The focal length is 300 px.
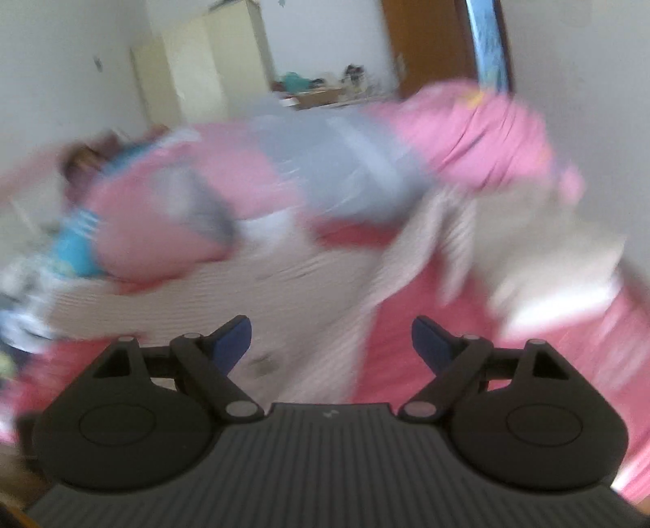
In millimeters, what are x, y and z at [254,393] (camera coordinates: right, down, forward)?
(-92, 163, 325)

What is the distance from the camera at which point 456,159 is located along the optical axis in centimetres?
54.6

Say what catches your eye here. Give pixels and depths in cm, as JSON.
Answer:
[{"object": "wooden door", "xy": [427, 45], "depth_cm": 192.5}, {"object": "cream wardrobe", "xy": [203, 61], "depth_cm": 195.2}]

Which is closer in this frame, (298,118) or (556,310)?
(556,310)

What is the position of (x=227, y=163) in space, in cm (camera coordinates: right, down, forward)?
(-21.7, -19.1, 58.4)

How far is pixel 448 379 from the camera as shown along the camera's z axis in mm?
68

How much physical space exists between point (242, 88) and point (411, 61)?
1383mm

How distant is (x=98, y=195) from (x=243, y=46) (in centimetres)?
200.1

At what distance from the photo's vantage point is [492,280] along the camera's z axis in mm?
350

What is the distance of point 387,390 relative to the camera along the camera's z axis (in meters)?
0.337

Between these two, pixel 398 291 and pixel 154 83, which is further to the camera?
pixel 154 83

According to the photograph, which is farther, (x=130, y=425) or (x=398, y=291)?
(x=398, y=291)

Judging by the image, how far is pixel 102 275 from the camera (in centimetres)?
69.8

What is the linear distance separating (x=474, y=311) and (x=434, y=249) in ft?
0.355

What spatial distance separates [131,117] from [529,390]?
9.256ft

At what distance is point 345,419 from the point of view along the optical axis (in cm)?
5.7

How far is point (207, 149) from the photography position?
2.002 ft

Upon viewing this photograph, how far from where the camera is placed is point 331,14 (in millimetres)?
1957
